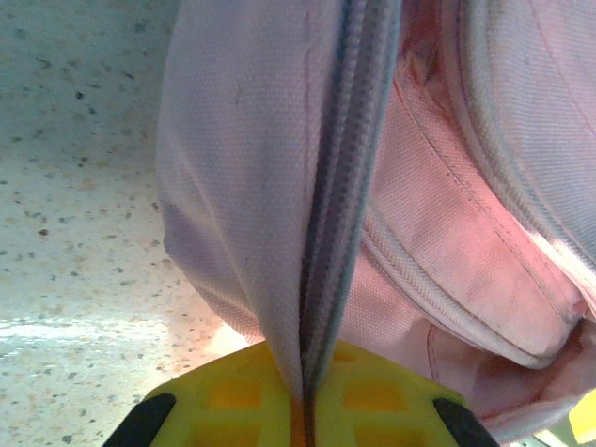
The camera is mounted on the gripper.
- distance pixel 327,230 to pixel 368,114 (cm): 2
- proximity winner pixel 101,410 vs pixel 253,99: pixel 253,99
- distance camera to pixel 258,187 (cm): 7
- lens-to-pixel 274,177 distance (cm): 7
- pixel 368,114 depth value (cm): 6
- distance pixel 246,146 to pixel 101,410 (cm): 14
